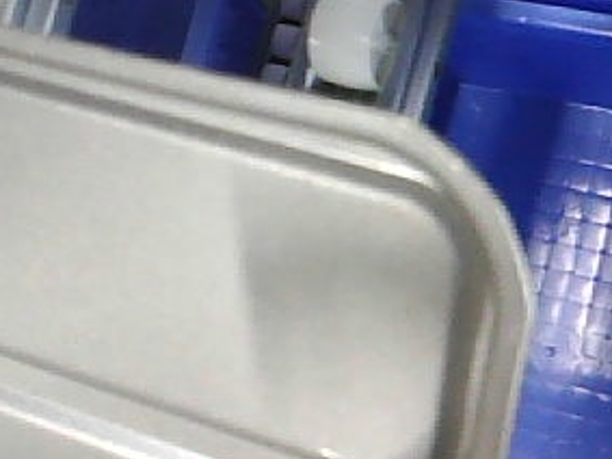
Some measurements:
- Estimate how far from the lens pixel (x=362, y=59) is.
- In this image, the depth of pixel (x=362, y=59) is roughly 34.2cm.
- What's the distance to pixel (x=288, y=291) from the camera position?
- The depth of pixel (x=288, y=291) is 13.9cm.
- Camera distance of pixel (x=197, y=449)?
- From where the picture was taken, pixel (x=197, y=449) is about 14.5cm away.
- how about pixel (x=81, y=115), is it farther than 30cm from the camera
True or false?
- False.
